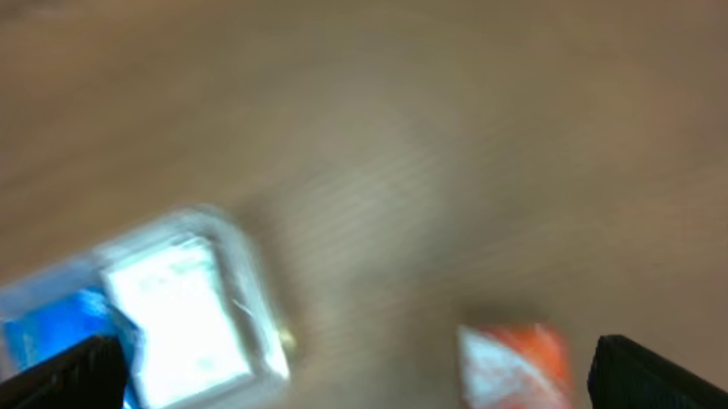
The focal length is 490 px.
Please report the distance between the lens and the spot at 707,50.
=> 40.9 cm
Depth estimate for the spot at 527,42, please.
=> 41.8 cm
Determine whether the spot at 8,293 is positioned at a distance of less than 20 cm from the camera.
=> nope
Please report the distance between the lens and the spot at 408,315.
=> 39.8 cm
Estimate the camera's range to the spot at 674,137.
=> 40.3 cm
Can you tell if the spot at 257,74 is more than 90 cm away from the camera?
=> nope
